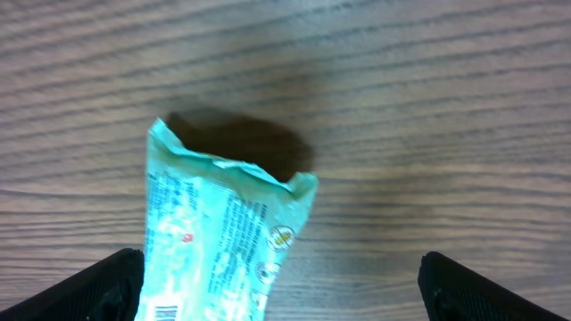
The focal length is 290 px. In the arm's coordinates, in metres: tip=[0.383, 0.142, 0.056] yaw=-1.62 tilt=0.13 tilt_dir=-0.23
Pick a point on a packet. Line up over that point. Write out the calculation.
Packet: pixel (227, 215)
Where the gripper would land: (281, 219)
Gap right in the picture ≈ -0.024 m
Gap up in the picture ≈ 0.001 m
Picture right, in the arm's axes = (cos(yaw), sin(yaw)) = (cos(-1.62), sin(-1.62)) = (-0.049, -0.999)
Picture up, in the arm's axes = (-sin(yaw), cos(yaw)) = (0.999, -0.049)
Move = gap right × picture right + gap up × picture up = -0.024 × (-0.049, -0.999) + 0.001 × (0.999, -0.049) = (0.002, 0.024) m
New position = tip + move = (0.383, 0.142) + (0.002, 0.024) = (0.385, 0.166) m
Distance to move = √(0.002² + 0.024²) = 0.024 m
Lined up before the move (within 0.02 m)? 0.024 ≥ 0.02, so no
